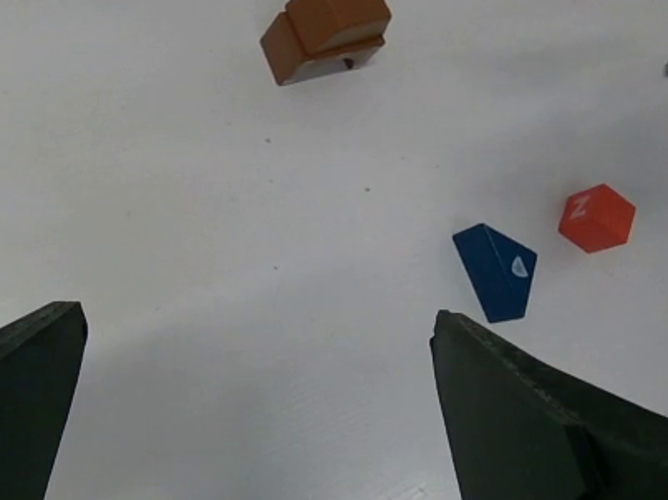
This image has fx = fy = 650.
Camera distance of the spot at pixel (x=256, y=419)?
About 31.3 centimeters.
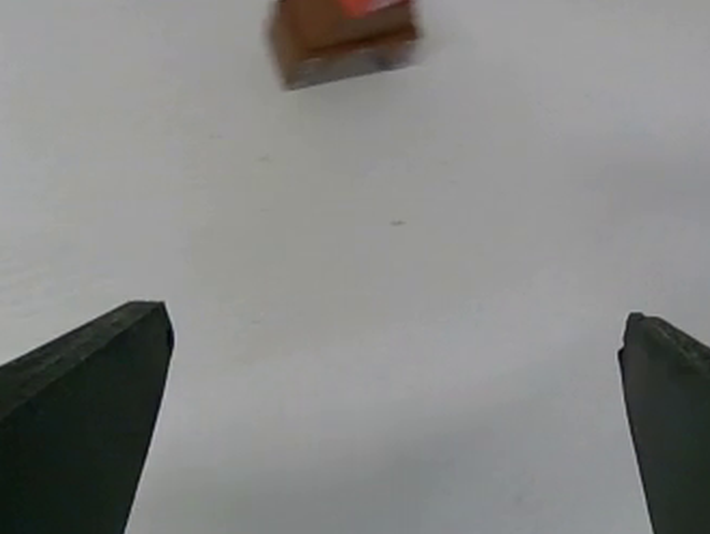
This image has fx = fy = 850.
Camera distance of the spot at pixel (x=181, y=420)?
About 32.8 centimeters.
